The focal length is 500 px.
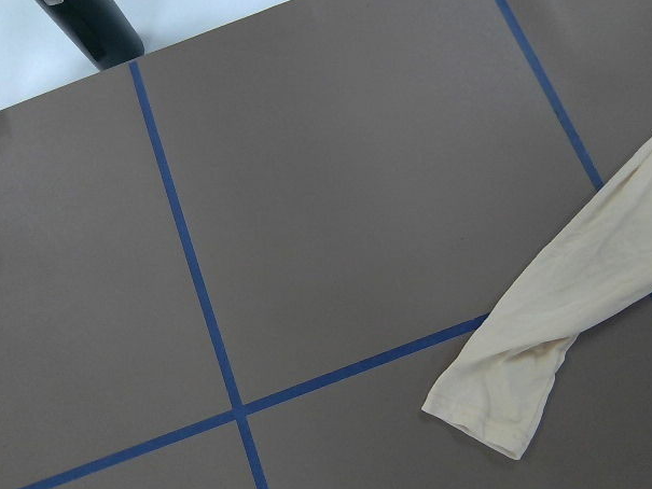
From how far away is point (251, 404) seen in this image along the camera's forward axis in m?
0.467

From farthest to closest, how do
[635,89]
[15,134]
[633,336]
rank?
[15,134]
[635,89]
[633,336]

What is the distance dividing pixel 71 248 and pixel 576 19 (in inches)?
22.80

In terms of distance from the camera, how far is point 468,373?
453mm

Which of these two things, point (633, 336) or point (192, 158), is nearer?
point (633, 336)

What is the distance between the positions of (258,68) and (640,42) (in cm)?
40.1

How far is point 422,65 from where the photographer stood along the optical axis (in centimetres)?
53.4

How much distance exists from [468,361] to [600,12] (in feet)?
1.297

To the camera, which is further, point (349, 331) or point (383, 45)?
point (383, 45)

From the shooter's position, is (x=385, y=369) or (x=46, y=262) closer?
(x=385, y=369)

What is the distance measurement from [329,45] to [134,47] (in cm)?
27.7

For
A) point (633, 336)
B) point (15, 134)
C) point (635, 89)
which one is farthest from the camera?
point (15, 134)

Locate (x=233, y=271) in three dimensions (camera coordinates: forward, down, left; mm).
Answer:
(498, 27, 92)

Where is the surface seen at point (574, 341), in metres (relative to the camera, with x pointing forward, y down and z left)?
(0.460, 0.090, -0.229)

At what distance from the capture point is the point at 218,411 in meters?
0.468

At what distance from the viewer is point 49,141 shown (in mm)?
545

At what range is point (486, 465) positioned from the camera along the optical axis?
0.442m

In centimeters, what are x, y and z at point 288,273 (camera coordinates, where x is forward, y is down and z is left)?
(49.3, 2.8, 3.7)

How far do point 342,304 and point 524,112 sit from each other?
0.269 meters

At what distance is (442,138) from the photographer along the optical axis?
20.21 inches

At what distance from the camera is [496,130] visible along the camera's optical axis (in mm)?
511

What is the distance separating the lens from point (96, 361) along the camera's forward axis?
48.7cm

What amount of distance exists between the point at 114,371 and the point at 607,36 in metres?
0.605
